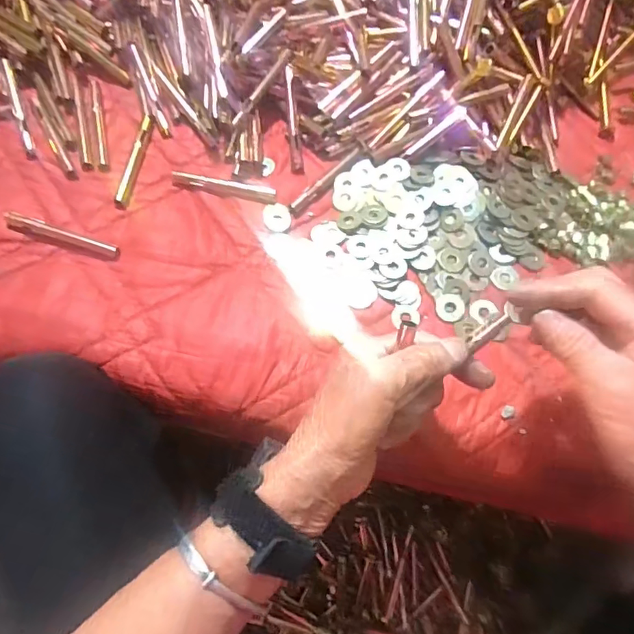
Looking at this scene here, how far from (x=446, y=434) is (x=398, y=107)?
285 millimetres

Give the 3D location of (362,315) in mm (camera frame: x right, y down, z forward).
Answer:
(35, -1, 396)

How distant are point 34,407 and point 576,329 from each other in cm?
33.7

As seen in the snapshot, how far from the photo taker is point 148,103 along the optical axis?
45.5 centimetres

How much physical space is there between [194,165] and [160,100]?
7.2 cm

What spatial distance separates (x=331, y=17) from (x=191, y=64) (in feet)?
0.441

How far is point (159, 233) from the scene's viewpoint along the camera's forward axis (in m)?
0.415

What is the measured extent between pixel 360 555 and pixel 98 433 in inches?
14.16

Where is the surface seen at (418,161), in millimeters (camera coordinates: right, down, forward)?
(89, -136, 448)

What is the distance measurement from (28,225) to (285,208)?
7.93 inches

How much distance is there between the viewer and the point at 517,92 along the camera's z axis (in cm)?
45.7

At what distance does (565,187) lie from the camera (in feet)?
1.467

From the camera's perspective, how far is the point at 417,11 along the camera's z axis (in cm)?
45.7

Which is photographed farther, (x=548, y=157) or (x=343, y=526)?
(x=343, y=526)

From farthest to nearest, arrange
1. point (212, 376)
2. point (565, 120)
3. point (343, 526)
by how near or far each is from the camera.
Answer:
1. point (343, 526)
2. point (565, 120)
3. point (212, 376)

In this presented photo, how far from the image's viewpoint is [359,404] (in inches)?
10.88

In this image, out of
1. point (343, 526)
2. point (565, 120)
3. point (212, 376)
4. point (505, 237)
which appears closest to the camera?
point (212, 376)

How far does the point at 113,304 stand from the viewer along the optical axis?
1.271 ft

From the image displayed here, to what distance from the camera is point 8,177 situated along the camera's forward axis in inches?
16.77

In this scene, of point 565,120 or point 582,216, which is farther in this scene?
point 565,120

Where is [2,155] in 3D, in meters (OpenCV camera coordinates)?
(-0.266, -0.137, 0.435)

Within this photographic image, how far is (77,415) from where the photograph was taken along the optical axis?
1.154ft

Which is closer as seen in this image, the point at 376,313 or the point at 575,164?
the point at 376,313
